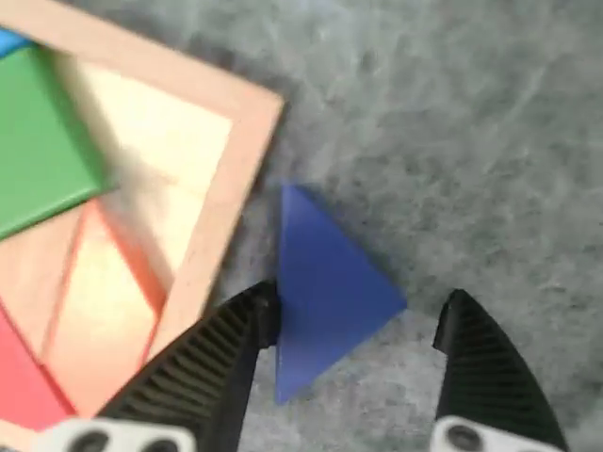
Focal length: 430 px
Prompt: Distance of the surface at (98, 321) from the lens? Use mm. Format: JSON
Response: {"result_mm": 113}

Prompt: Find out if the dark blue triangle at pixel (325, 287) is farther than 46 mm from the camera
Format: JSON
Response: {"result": true}

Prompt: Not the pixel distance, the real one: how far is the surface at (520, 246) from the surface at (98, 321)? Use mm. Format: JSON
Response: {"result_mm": 114}

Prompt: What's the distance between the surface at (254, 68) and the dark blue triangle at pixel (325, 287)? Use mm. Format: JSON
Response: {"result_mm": 59}

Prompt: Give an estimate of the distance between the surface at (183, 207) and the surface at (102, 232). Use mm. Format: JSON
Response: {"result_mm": 20}

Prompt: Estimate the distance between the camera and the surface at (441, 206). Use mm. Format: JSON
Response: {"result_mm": 114}

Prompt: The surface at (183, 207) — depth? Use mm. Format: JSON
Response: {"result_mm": 113}

